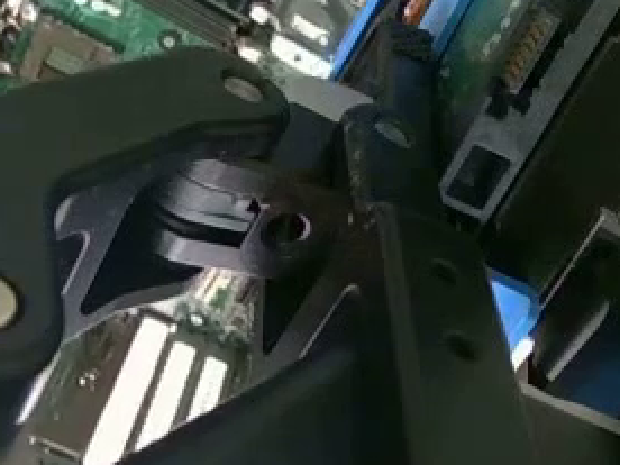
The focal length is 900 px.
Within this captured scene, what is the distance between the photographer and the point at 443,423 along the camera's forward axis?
72mm

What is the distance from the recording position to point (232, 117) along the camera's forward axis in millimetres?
108

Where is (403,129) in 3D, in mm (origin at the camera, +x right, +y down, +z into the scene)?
(13, -15, 126)

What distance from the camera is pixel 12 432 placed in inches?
2.85

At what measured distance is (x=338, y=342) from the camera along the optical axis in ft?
0.30

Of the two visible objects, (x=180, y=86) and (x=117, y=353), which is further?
(x=117, y=353)

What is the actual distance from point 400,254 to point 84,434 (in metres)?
0.40

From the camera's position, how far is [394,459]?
70 mm

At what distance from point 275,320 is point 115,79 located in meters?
0.04

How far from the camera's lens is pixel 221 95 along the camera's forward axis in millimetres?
110

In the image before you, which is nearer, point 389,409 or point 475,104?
point 389,409

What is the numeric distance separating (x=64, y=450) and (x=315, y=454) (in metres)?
0.40

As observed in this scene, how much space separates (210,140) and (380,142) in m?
0.03

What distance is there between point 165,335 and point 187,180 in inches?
17.04

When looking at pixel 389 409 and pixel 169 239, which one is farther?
pixel 169 239

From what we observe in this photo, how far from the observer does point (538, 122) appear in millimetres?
120

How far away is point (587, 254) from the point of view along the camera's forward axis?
0.13 meters

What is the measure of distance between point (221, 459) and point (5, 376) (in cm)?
1.7

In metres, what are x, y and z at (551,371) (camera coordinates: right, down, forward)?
(0.035, 0.020, 0.129)

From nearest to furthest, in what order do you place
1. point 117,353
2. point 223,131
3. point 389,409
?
point 389,409 < point 223,131 < point 117,353

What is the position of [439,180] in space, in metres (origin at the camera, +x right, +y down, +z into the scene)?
(0.017, -0.007, 0.117)

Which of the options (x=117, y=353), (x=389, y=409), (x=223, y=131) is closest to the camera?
(x=389, y=409)

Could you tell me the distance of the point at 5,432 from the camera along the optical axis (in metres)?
0.07
